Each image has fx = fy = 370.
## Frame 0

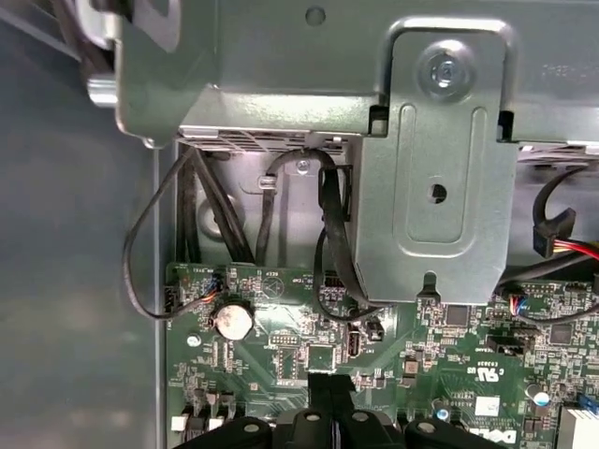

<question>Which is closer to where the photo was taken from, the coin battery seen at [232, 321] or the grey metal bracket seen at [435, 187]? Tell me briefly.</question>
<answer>It looks like the grey metal bracket is nearer.</answer>
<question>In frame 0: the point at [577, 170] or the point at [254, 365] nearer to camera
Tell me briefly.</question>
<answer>the point at [577, 170]</answer>
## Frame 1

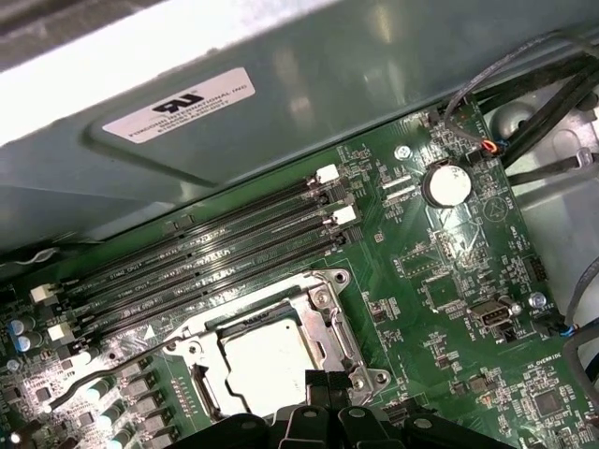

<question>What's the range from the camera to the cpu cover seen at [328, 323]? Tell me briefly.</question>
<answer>Its depth is about 183 mm.</answer>
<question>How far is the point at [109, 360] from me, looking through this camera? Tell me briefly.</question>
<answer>Looks like 193 mm.</answer>
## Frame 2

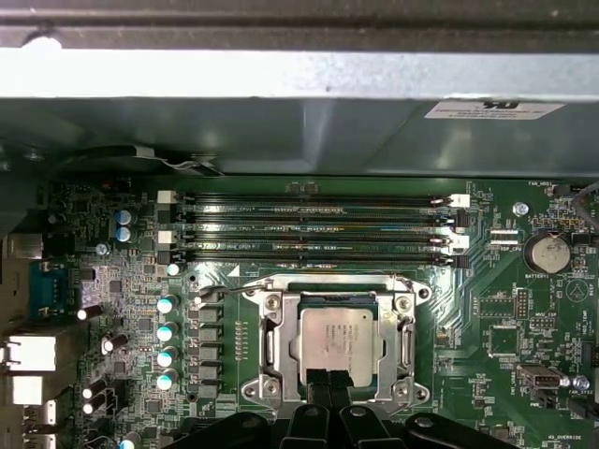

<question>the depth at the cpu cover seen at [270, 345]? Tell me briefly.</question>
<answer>I'd estimate 197 mm.</answer>
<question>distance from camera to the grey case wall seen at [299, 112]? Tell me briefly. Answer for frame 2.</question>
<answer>Around 110 mm.</answer>
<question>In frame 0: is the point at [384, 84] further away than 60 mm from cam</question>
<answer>Yep.</answer>
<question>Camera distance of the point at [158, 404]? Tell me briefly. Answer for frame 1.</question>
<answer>The camera is 188 mm from the point at [158, 404].</answer>
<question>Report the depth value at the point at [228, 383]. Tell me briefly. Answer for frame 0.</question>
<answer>About 213 mm from the camera.</answer>
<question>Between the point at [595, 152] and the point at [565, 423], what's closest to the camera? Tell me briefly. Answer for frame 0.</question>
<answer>That's the point at [595, 152].</answer>
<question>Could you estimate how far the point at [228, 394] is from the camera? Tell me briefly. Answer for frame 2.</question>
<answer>Around 205 mm.</answer>
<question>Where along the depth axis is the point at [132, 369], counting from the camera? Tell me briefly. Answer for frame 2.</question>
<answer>Estimated at 205 mm.</answer>
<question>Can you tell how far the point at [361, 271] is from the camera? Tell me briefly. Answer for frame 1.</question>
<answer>It's roughly 187 mm from the lens.</answer>
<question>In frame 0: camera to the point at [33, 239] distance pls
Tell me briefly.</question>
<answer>Looks like 111 mm.</answer>
